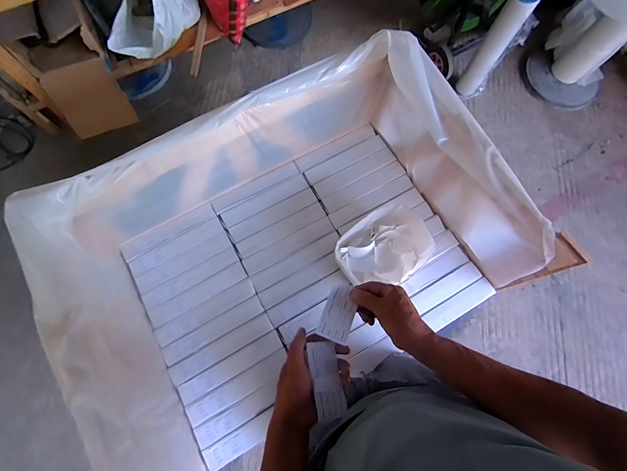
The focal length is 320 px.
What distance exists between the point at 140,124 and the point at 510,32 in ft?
6.029

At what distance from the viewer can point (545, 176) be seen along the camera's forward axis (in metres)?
1.696

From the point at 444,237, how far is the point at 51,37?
170.4cm

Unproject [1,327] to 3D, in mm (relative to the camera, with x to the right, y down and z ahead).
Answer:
(-1392, 411, 1412)

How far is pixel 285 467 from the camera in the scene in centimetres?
40.6

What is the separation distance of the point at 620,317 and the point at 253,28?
7.860ft

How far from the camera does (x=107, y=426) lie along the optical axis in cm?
59.1

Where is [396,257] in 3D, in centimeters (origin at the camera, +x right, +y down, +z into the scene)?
(23.8, 6.2, 90.9)

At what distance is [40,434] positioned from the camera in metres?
1.357

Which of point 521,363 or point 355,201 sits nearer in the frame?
point 355,201

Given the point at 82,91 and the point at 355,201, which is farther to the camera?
the point at 82,91

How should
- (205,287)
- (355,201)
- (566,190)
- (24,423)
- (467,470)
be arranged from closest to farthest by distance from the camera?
1. (467,470)
2. (205,287)
3. (355,201)
4. (24,423)
5. (566,190)

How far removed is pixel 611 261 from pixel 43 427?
2.748 metres

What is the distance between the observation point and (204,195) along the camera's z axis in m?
1.049

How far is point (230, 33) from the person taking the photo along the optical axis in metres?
1.640

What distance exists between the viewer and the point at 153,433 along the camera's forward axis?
2.212 ft

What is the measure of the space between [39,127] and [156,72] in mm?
657

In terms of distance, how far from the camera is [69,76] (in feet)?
4.592

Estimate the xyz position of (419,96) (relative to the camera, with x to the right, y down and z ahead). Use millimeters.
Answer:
(271, -355, 811)

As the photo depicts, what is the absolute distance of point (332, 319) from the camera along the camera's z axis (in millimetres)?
484

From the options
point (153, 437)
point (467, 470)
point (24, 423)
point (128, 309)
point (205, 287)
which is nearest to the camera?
point (467, 470)

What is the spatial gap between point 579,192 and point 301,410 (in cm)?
197.9

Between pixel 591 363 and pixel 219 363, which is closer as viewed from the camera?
pixel 219 363
